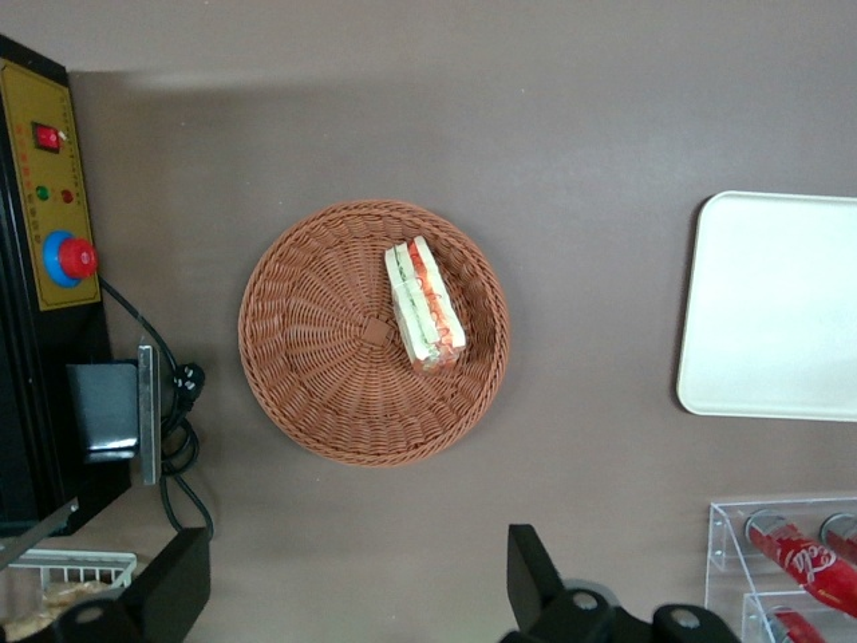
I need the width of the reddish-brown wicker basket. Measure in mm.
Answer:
291 mm
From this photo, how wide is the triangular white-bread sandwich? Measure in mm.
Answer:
54 mm
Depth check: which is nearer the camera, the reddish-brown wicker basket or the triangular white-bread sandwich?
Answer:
the triangular white-bread sandwich
